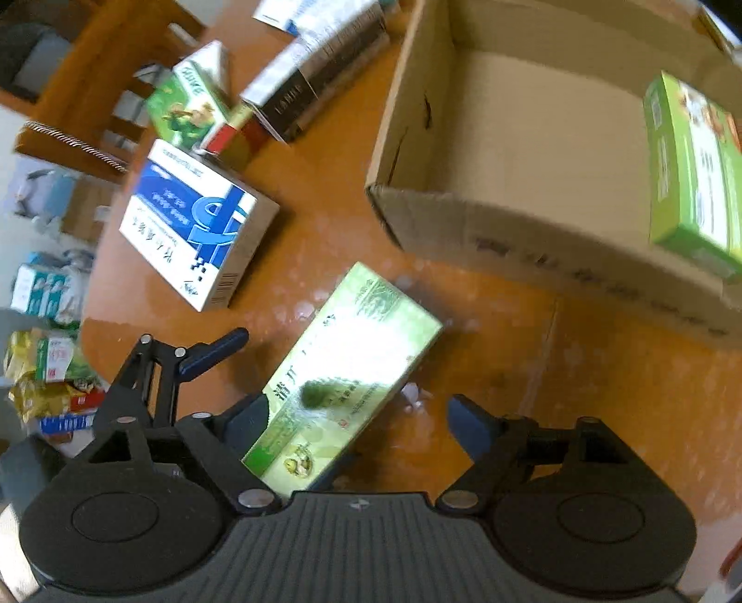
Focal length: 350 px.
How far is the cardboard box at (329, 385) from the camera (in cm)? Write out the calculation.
True size ≈ 5.3 cm
Endpoints: (289, 354), (372, 417)
Size in the image = √((372 - 289)² + (417 - 354)²) = 104 px
Depth = focal length × true size / size in the image = 350 × 5.3 / 104 = 17.8 cm
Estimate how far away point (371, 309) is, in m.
0.165
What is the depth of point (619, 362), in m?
0.187
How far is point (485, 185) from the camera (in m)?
0.226
